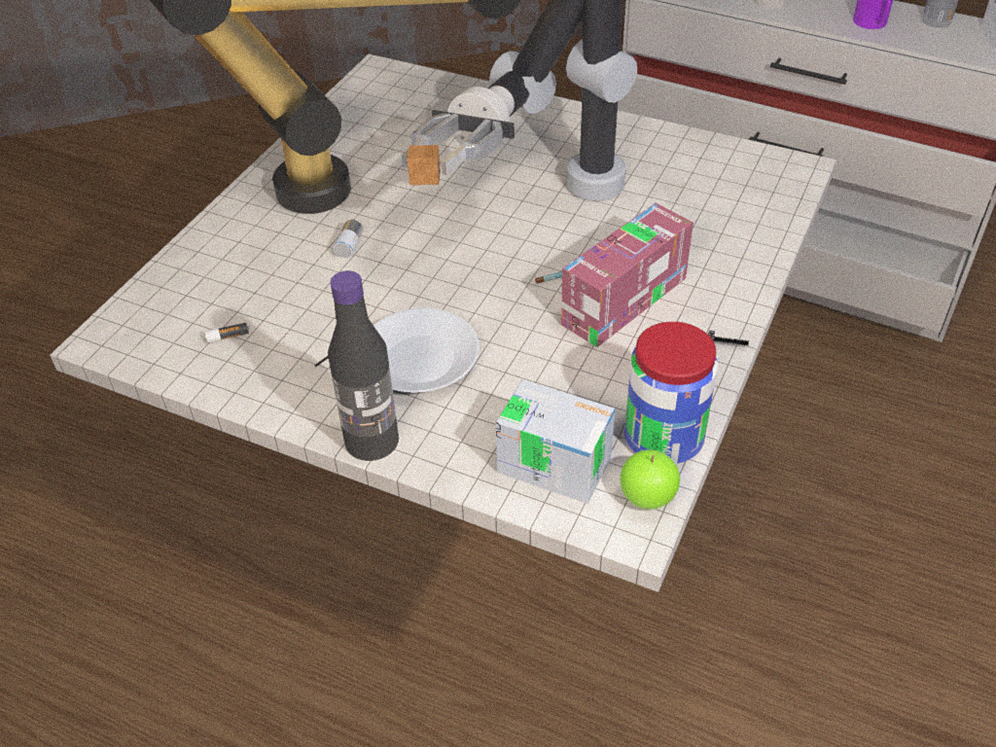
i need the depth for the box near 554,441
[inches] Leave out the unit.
42.0

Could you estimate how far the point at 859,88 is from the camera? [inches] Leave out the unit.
89.2

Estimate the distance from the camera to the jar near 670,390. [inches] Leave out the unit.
41.7

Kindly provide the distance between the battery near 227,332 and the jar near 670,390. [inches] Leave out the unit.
21.7

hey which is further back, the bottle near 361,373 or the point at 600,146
point at 600,146

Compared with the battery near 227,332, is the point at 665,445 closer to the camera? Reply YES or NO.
YES

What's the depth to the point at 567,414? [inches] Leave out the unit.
42.9

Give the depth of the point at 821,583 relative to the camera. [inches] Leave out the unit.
84.0

